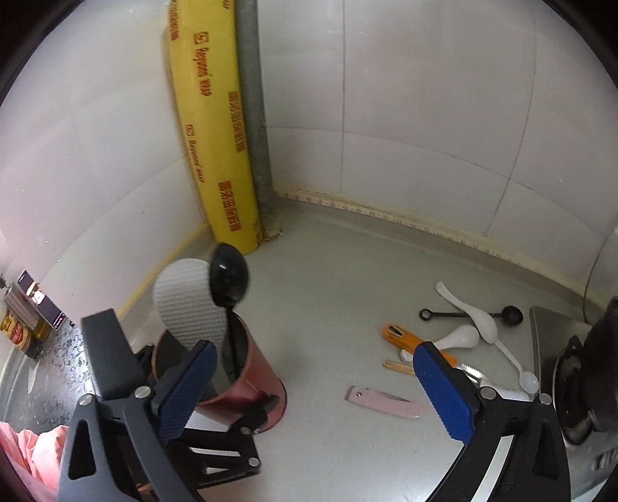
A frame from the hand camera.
[request] In this picture, how far from the camera is the counter at <340, 270>? Reply in plain English.
[reply] Close to 39.5 centimeters.
[request] Guess how far the spot at <361, 326> is from the lens. Reply in plain English.
[reply] I'd say 32.3 centimeters.
[request] From where this photo was taken, how far away is the spot at <380, 165>? Reply in plain English.
[reply] It's about 36.9 centimeters away.
[request] Work out how far the spot at <361, 326> is from the counter at <340, 270>. Reply in plain English.
[reply] It's about 11.0 centimeters.
[request] how far away is the spot at <124, 202> from the camera in this shot
Reply in plain English.
[reply] The spot at <124, 202> sits about 24.3 centimeters away.
